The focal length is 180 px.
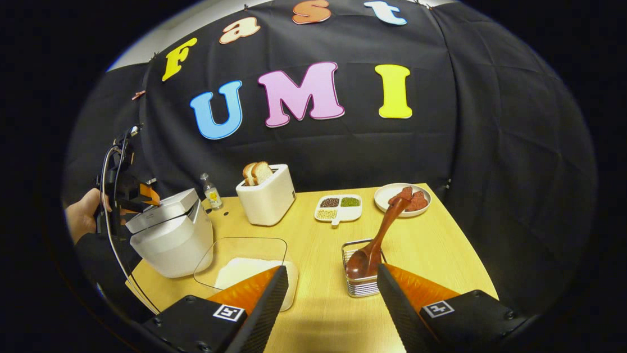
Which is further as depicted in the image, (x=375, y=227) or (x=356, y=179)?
(x=356, y=179)

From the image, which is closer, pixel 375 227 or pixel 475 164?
pixel 375 227

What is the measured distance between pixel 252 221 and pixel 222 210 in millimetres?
266

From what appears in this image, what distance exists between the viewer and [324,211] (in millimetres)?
581

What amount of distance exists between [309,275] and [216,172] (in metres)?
0.795

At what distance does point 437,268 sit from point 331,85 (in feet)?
2.624

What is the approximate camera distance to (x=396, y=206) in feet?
0.897

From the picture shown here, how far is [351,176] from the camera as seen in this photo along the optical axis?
2.698ft

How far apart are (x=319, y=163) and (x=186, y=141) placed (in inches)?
30.02

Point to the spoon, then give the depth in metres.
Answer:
(375,242), 0.280 metres

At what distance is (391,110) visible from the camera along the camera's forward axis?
0.681m

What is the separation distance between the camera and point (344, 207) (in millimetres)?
576

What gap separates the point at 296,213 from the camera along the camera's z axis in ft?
2.017

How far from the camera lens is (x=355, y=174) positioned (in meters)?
0.816

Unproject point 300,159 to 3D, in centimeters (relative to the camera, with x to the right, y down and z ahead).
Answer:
(-5.8, -8.6, 81.9)

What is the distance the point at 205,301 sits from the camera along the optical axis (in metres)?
0.062

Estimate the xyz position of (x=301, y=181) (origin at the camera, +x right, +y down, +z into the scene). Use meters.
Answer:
(-0.058, 0.028, 0.860)

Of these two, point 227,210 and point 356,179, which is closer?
point 227,210

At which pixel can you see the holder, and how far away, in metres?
[362, 283], 0.249 metres
